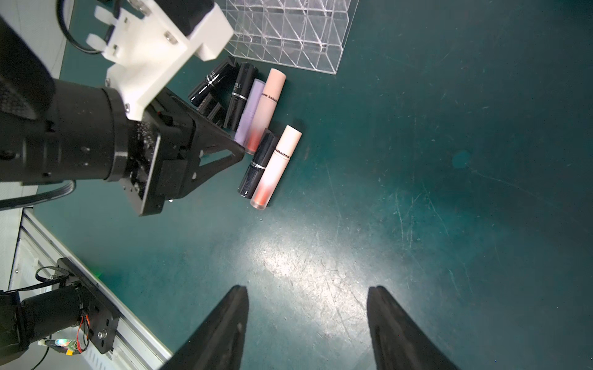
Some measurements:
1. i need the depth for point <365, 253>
7.9 in
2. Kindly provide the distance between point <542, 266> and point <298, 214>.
7.8 in
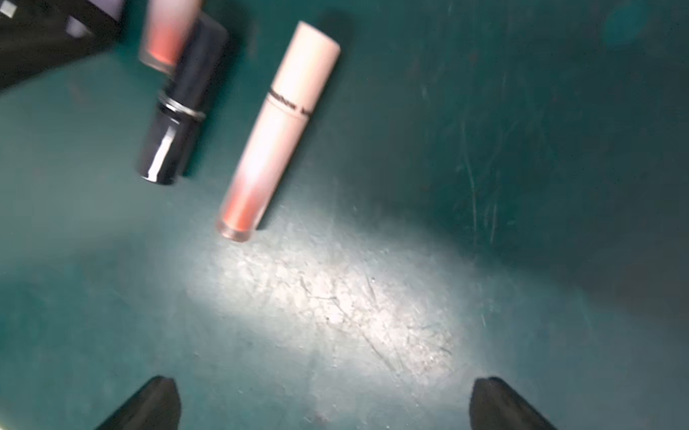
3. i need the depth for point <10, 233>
8.5 in
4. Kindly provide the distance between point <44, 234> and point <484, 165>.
10.4 in
